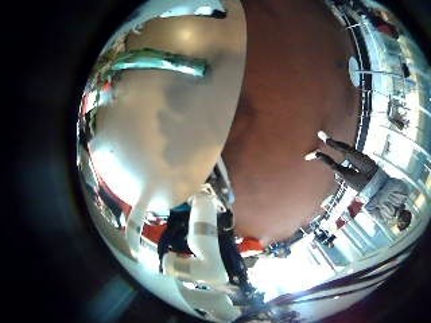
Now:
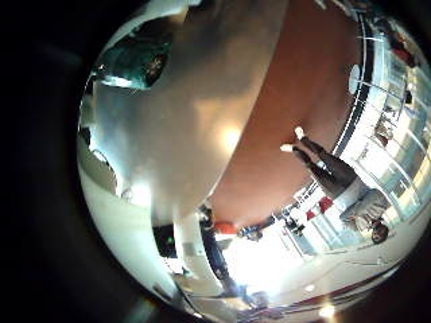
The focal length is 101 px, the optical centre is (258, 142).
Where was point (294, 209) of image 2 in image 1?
[323, 220]
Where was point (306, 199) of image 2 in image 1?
[335, 208]
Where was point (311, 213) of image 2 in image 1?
[341, 221]
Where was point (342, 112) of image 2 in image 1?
[353, 107]
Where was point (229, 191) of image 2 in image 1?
[253, 203]
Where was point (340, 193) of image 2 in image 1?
[363, 185]
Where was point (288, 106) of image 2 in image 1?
[298, 111]
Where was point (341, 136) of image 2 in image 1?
[359, 131]
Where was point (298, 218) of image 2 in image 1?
[328, 229]
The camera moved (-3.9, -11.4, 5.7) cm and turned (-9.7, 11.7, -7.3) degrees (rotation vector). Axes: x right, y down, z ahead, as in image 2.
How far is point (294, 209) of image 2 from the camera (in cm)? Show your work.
Same point in image 1: (323, 220)
Lens distortion: too large to triangulate
Depth ≈ 415.5 cm
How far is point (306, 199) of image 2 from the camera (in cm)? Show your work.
Same point in image 1: (335, 208)
Lens distortion: too large to triangulate
Depth ≈ 329.3 cm
